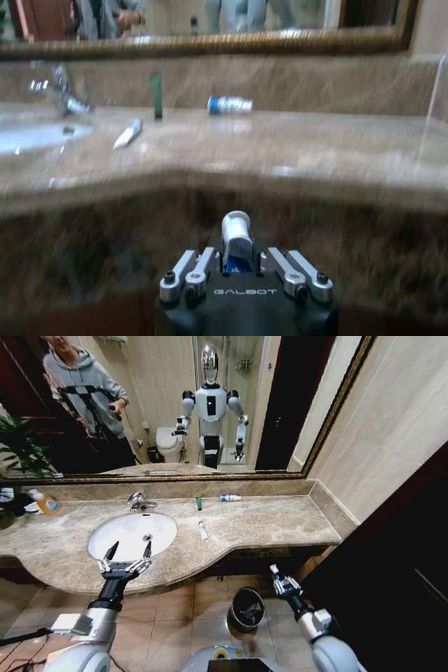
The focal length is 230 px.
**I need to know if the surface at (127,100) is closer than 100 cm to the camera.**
Yes

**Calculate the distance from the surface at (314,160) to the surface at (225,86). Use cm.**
Around 41.9 cm, point to point.

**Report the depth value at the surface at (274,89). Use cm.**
That's 69.8 cm.

